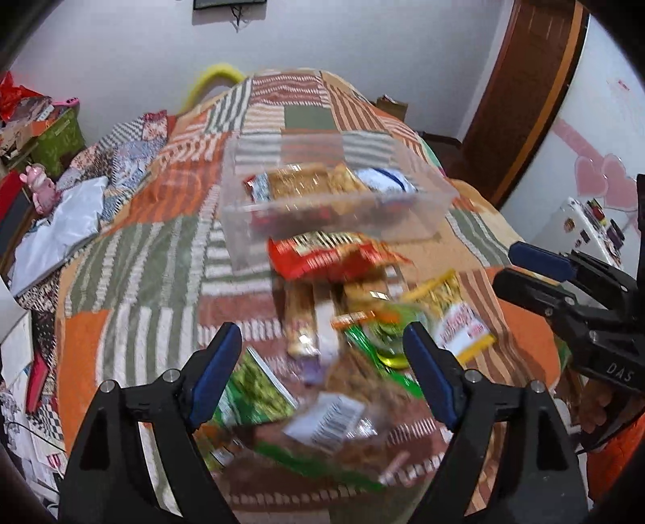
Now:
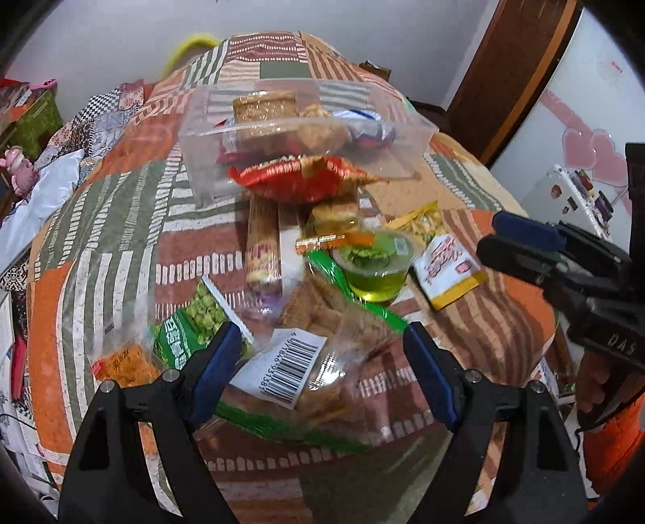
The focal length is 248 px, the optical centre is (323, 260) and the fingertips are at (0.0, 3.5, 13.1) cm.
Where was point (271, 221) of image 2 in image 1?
[307, 294]
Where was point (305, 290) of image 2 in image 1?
[344, 363]
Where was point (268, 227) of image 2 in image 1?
[304, 300]
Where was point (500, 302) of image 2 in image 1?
[507, 358]
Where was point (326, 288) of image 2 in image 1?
[362, 362]
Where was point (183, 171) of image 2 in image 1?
[217, 229]
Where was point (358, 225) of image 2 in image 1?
[385, 301]
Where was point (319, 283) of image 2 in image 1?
[357, 357]
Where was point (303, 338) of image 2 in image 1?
[346, 403]
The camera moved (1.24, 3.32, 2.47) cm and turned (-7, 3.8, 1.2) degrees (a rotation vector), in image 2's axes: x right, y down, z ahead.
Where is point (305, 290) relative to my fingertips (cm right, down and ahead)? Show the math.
Match in image 1: (344, 363)
Lens distortion: too large to triangulate
Estimated depth ~ 14.3 cm
Right of the camera = (x - centre x) * depth / focal length = (305 - 323) * 14.3 / 248 = -1.0 cm
Down from the camera = (y - centre y) * depth / focal length = (290 - 260) * 14.3 / 248 = 1.7 cm
Offset = (right, down, depth) - fingertips = (-1.0, 1.7, 14.3) - (0.0, 3.5, 13.1) = (-1.0, -1.8, 1.2) cm
Would closing now pinch that exact spot? no
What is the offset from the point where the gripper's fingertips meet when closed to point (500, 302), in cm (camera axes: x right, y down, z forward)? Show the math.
Match in image 1: (507, 358)
Lens distortion: too large to triangulate
Estimated depth ~ 18.5 cm
Right of the camera ~ 16.4 cm
Down from the camera ~ 4.0 cm
Offset = (right, down, depth) - fingertips = (16.4, 4.0, 18.5) - (0.0, 3.5, 13.1) = (16.4, 0.5, 5.4) cm
Would closing now pinch that exact spot? no
